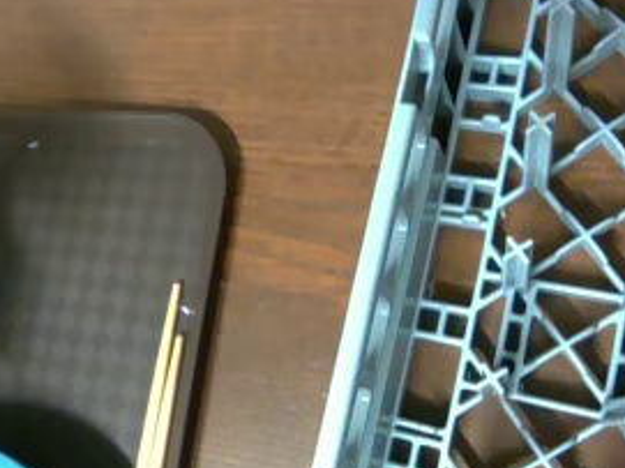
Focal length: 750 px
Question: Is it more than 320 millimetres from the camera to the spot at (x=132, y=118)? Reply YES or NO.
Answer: YES

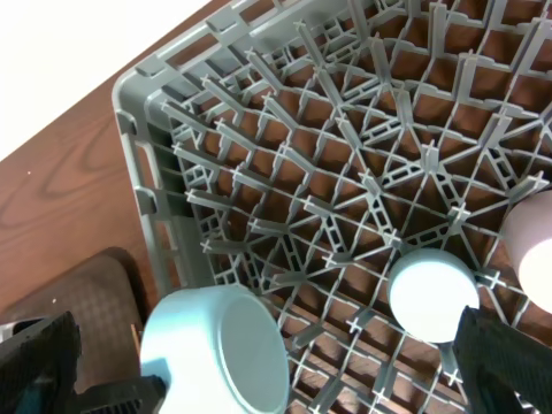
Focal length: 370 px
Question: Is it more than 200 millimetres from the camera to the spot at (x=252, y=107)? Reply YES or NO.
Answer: YES

